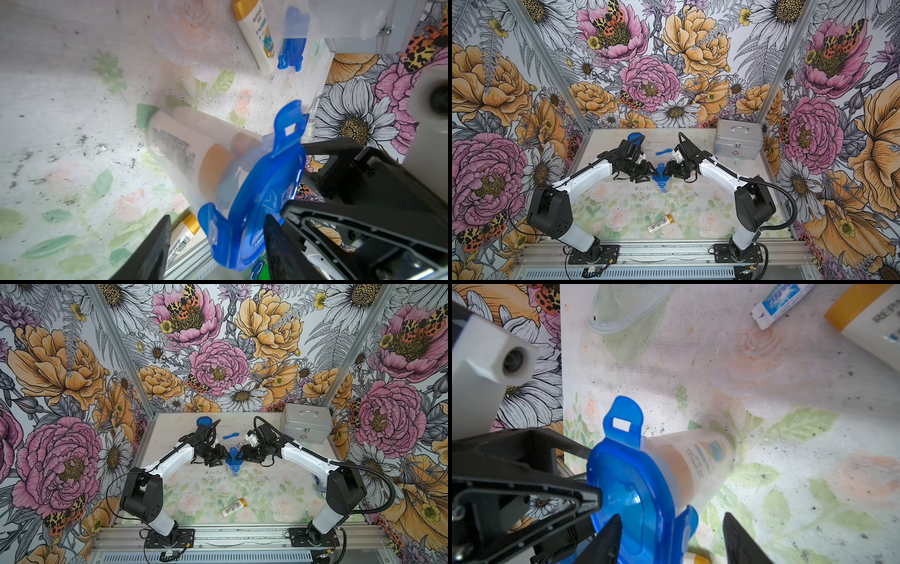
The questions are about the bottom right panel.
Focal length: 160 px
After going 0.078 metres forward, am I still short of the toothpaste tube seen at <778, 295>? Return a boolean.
True
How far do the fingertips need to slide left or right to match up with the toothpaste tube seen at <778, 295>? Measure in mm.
100 millimetres to the right.
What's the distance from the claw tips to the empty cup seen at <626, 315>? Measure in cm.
Something like 32.1 centimetres.
